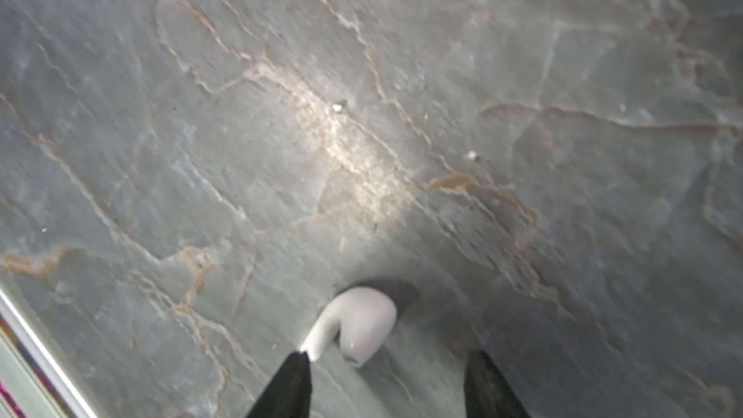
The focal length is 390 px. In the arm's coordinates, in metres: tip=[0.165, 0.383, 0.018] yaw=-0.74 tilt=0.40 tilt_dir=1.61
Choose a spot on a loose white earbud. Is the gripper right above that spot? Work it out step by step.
Loose white earbud: at (357, 323)
Spot straight below the gripper: (393, 356)
Gap right in the image ≈ -0.008 m
Gap up in the image ≈ 0.012 m
Image right, in the arm's axes = (cos(yaw), sin(yaw)) = (cos(-0.74), sin(-0.74)) = (0.738, -0.674)
Image up, in the arm's axes = (-sin(yaw), cos(yaw)) = (0.674, 0.738)
Move = gap right * image right + gap up * image up = -0.008 * (0.738, -0.674) + 0.012 * (0.674, 0.738) = (0.002, 0.014) m
Target = tip + move = (0.165, 0.383) + (0.002, 0.014) = (0.167, 0.397) m
Length of the move = sqrt(0.002^2 + 0.014^2) = 0.014 m
Lined up (within 0.02 m)? 0.014 < 0.02, so yes
